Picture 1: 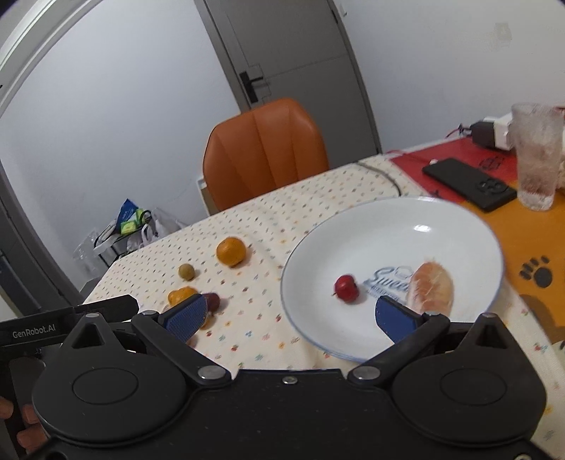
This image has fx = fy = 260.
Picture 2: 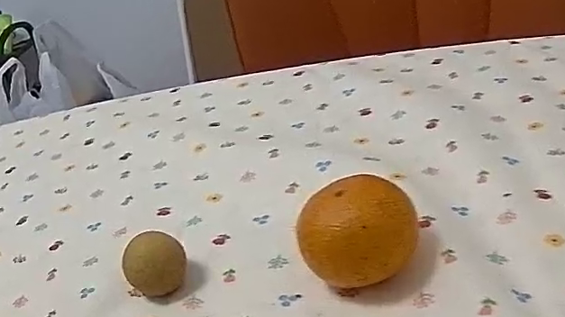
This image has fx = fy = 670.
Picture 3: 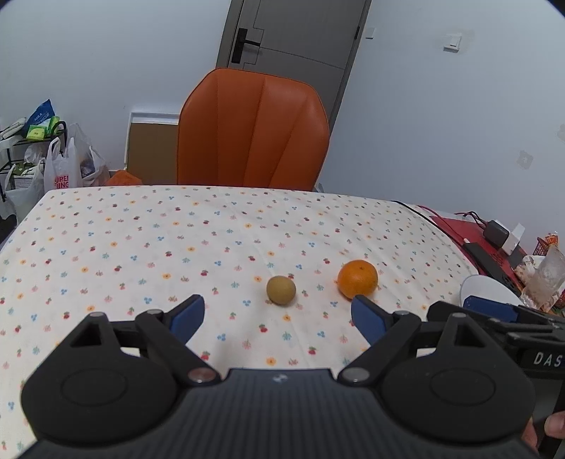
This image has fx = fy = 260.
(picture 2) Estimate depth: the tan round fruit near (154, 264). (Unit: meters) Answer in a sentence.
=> The depth is 0.267 m.
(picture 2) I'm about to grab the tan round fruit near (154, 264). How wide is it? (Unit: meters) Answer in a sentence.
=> It measures about 0.028 m.
